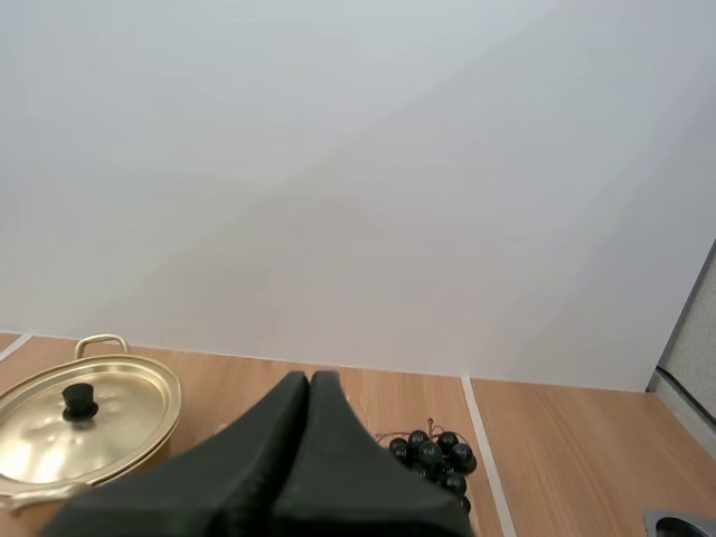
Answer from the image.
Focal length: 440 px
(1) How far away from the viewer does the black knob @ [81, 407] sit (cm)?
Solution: The black knob @ [81, 407] sits about 37.7 centimetres away.
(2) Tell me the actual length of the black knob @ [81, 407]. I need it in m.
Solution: About 0.032 metres, I think.
